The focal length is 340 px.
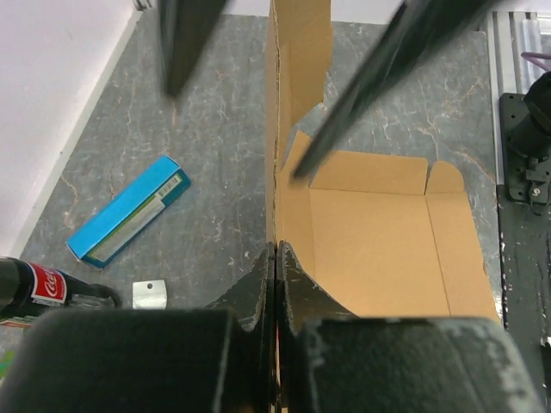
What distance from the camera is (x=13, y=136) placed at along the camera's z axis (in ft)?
1.697

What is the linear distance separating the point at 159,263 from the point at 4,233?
0.260 metres

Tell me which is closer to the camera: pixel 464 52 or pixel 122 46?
pixel 464 52

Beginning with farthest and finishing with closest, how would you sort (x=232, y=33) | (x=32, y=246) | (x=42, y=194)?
1. (x=232, y=33)
2. (x=42, y=194)
3. (x=32, y=246)

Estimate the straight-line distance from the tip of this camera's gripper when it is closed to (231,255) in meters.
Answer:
0.355

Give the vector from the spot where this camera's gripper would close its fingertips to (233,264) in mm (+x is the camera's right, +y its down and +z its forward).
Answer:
(-66, 63, 339)

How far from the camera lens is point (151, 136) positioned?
1.935ft

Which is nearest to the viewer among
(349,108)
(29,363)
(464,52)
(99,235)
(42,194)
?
(29,363)

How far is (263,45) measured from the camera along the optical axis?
0.659 metres

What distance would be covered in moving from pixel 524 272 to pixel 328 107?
38.4 cm

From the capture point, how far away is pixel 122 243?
0.501m

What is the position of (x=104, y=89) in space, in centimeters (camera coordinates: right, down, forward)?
(-33.9, -22.7, 64.3)

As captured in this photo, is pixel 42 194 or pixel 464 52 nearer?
pixel 42 194

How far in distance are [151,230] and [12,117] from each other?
0.274 metres

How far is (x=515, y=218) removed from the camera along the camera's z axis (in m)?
0.483

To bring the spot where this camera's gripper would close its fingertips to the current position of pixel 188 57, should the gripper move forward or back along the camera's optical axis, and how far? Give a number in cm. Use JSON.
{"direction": "back", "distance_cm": 4.3}

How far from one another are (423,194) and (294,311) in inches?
19.01

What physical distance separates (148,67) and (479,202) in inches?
25.09

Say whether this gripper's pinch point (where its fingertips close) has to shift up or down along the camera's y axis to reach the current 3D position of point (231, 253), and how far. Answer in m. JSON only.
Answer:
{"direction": "down", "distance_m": 0.048}

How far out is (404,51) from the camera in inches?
3.18

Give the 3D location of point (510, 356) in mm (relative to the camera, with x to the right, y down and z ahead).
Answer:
(21, 14, 31)

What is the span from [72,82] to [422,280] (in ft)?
2.225

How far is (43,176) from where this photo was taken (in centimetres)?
57.1

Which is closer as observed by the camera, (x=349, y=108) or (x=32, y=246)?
(x=349, y=108)

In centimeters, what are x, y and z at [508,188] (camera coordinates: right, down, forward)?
(33.9, -2.9, 49.8)

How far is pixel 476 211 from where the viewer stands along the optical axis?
0.494 meters

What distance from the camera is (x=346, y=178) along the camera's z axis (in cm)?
51.0
